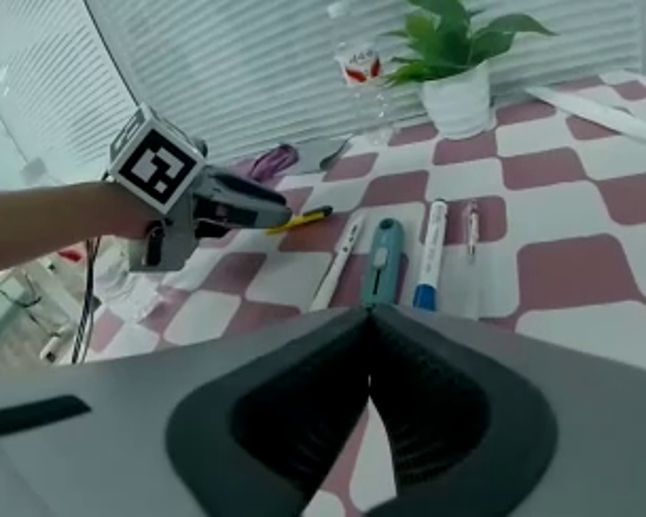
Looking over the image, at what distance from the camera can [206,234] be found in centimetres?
34.9

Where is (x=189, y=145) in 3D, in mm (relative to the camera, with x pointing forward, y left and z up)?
(278, 126, 97)

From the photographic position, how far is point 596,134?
0.265 metres

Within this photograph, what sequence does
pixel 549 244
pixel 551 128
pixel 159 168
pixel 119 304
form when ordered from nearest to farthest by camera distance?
1. pixel 549 244
2. pixel 159 168
3. pixel 551 128
4. pixel 119 304

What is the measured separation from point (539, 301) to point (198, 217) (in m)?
0.313

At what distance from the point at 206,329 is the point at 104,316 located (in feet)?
0.750

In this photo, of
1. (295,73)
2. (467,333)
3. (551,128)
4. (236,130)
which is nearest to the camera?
(467,333)

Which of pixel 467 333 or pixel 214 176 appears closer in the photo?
pixel 467 333

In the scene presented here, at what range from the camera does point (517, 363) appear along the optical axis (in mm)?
72

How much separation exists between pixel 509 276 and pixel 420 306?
74 mm

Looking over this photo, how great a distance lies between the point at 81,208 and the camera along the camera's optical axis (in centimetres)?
28.3

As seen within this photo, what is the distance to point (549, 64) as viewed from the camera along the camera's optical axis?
0.366 m

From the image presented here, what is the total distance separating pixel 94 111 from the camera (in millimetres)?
813

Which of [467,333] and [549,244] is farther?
[549,244]

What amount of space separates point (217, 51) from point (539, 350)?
709 millimetres

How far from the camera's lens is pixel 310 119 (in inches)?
23.96

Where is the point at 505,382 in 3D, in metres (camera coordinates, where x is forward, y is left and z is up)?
(0.066, -0.038, -0.029)

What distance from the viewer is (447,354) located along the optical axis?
0.079m

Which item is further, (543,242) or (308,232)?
(308,232)

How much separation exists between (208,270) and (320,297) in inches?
7.91

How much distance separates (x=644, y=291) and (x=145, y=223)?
16.80 inches

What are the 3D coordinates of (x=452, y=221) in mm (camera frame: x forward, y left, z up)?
(300, -126, 32)

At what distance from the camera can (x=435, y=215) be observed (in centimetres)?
29.4
